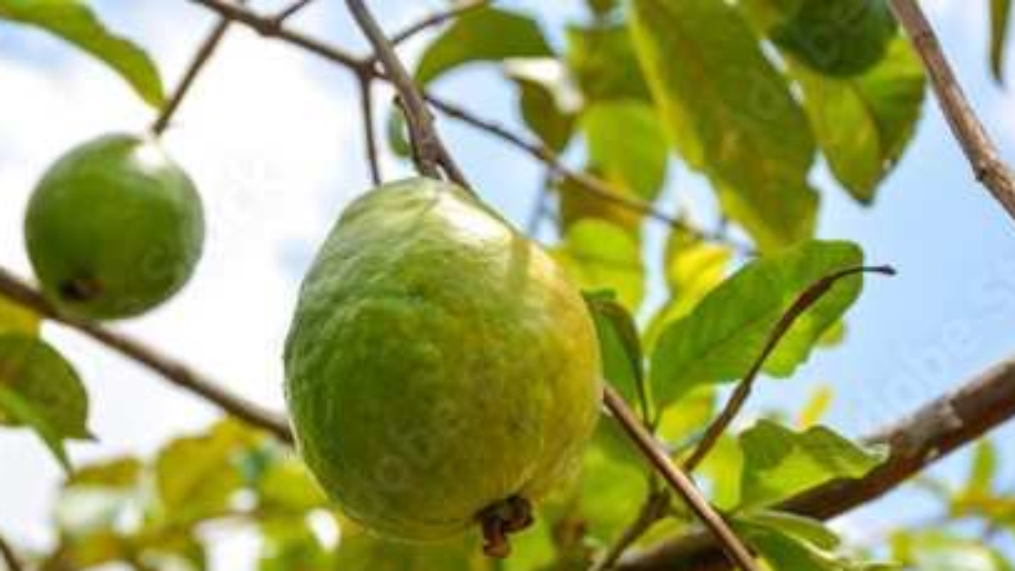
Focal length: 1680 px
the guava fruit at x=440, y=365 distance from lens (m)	0.341
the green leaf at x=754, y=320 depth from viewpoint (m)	0.443
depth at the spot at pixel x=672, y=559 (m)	0.441
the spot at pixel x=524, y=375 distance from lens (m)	0.346
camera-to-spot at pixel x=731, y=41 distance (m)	0.553
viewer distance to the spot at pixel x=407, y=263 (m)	0.357
